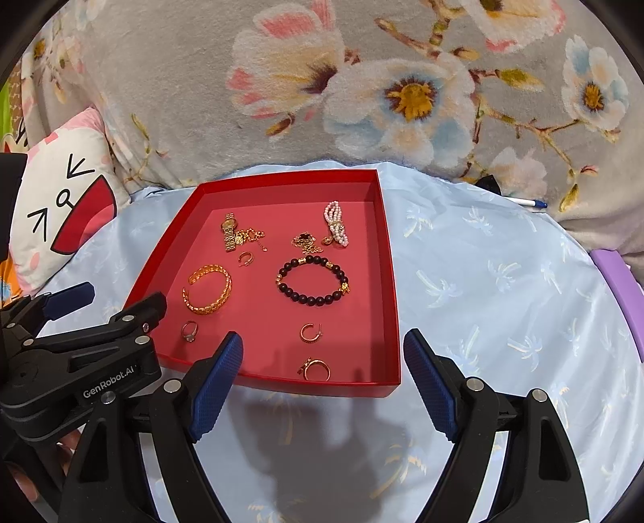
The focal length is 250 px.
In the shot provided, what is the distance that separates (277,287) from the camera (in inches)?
9.50

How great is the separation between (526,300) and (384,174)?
0.255 m

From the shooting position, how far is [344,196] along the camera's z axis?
1.012 feet

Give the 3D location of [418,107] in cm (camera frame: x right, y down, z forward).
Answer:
(12.8, -21.9, 26.6)

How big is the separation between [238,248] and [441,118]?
1.057 feet

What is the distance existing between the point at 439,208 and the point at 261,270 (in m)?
0.231

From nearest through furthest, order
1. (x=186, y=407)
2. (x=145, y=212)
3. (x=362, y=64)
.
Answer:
(x=186, y=407)
(x=362, y=64)
(x=145, y=212)

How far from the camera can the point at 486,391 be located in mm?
61

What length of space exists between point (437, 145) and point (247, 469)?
17.21 inches

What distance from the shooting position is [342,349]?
7.75 inches

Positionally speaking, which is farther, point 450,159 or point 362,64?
point 450,159

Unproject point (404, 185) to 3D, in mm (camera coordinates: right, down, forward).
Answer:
(116, -120, 327)

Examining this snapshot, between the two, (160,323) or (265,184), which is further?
(265,184)

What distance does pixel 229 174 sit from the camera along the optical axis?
42.1cm

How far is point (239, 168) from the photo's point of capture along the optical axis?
41.2cm

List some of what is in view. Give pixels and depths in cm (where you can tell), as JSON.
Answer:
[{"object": "pearl bracelet", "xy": [336, 223]}, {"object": "gold bangle", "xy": [208, 290]}, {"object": "gold watch", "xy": [230, 232], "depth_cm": 28.9}, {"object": "red tray", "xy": [389, 283], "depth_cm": 19.0}, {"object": "pen", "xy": [527, 202], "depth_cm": 31.1}, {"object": "grey floral blanket", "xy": [362, 81], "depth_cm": 25.2}]

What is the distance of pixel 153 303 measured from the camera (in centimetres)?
12.9

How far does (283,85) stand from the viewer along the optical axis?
273mm
